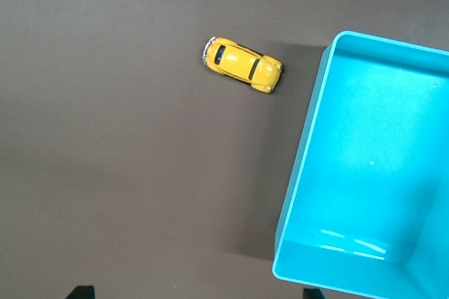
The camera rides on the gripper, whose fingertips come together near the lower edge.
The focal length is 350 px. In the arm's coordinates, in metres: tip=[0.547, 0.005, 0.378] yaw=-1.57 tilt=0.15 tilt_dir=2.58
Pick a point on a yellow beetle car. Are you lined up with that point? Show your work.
Yellow beetle car: pixel (226, 56)
Where the gripper would land: (236, 146)
Error right in the picture ≈ -0.011 m
Error up in the picture ≈ 0.128 m
Picture right, in the arm's axes = (cos(yaw), sin(yaw)) = (cos(-1.57), sin(-1.57)) = (0.001, -1.000)
Picture up, in the arm's axes = (-sin(yaw), cos(yaw)) = (1.000, 0.001)
Move = error right × picture right + error up × picture up = -0.011 × (0.001, -1.000) + 0.128 × (1.000, 0.001) = (0.128, 0.011) m
New position = tip + move = (0.547, 0.005) + (0.128, 0.011) = (0.675, 0.016) m
Distance to move = √(0.128² + 0.011²) = 0.128 m
Lined up (within 0.02 m)? 0.128 ≥ 0.02, so no
